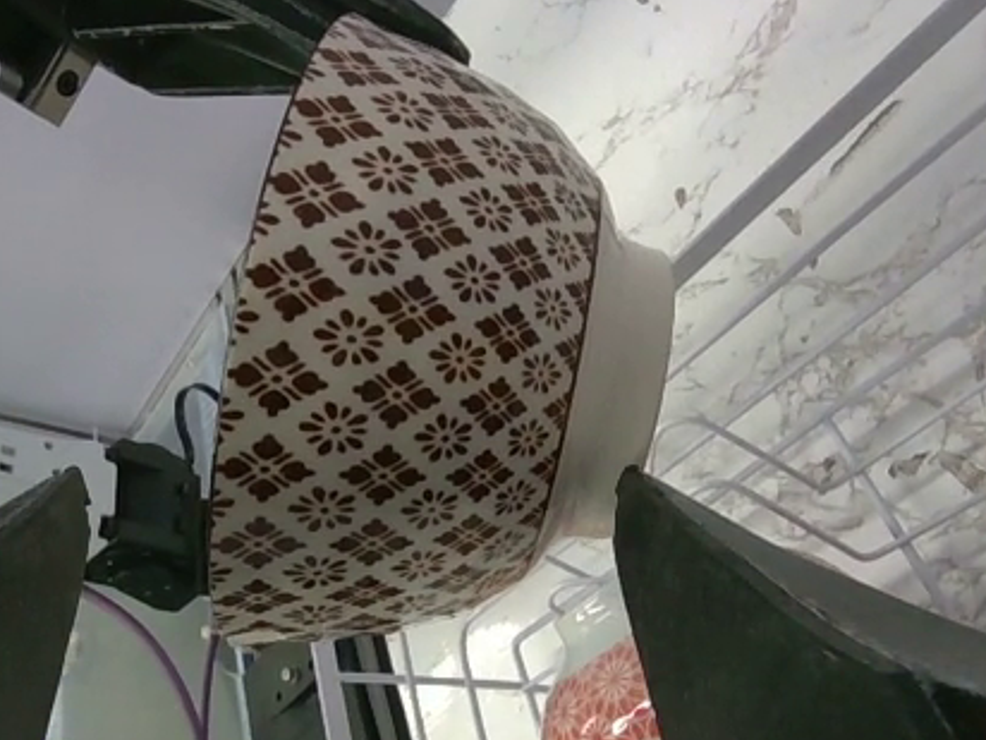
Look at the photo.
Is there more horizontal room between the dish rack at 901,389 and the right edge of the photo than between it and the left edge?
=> No
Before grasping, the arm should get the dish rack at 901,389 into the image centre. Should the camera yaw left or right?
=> Right
